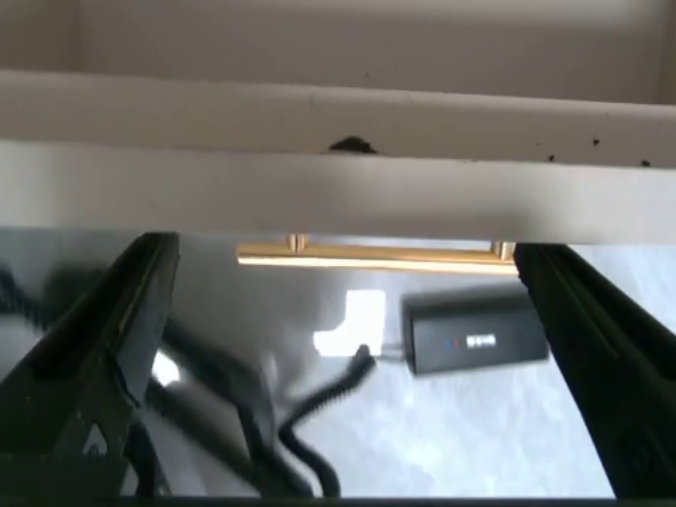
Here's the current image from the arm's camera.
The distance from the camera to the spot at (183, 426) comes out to forty-four centimetres.
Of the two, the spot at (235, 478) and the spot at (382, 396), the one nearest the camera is the spot at (235, 478).
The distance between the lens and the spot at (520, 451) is seventy-nine centimetres.
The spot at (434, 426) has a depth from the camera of seventy-seven centimetres.
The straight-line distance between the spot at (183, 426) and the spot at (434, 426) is forty-seven centimetres.
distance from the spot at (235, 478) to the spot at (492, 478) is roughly fifty-three centimetres
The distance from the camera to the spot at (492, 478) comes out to eighty-two centimetres.
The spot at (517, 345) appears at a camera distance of seventy-one centimetres.
